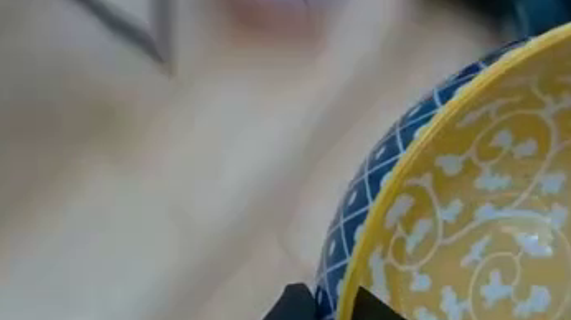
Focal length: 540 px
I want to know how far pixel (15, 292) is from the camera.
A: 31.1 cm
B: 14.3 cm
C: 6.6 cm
A

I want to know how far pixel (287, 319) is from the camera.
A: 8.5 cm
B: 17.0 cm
A

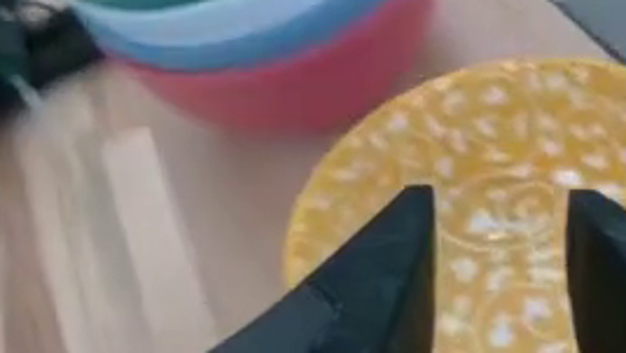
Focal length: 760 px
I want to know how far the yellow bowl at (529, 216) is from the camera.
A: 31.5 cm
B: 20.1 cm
B

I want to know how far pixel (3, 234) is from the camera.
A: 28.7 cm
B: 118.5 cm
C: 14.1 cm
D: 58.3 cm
D

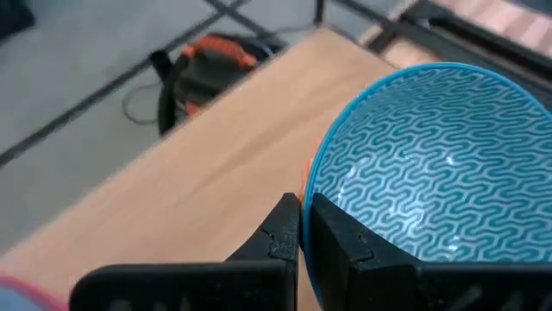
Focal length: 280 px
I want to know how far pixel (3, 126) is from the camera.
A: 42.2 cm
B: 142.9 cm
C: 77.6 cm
B

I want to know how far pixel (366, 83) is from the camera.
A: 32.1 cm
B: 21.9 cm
B

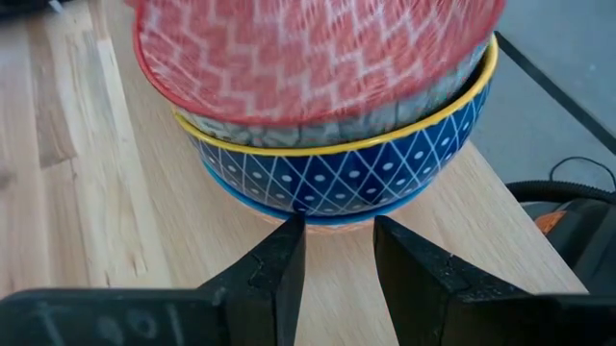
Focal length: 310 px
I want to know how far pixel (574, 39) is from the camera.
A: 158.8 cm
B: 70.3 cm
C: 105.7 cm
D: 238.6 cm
A

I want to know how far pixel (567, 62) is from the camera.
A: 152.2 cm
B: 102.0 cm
A

